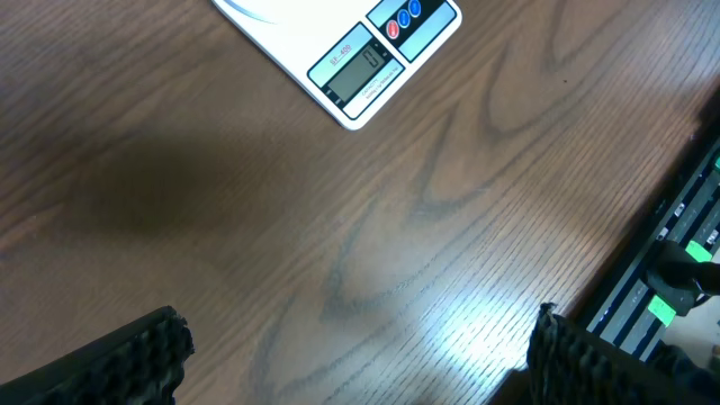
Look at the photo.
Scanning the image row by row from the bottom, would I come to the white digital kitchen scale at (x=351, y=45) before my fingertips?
No.
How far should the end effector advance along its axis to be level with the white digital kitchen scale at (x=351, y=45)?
0.261 meters.
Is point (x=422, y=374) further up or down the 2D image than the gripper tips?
Down.
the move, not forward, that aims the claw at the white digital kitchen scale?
0.010 meters to the left / 0.056 meters up.
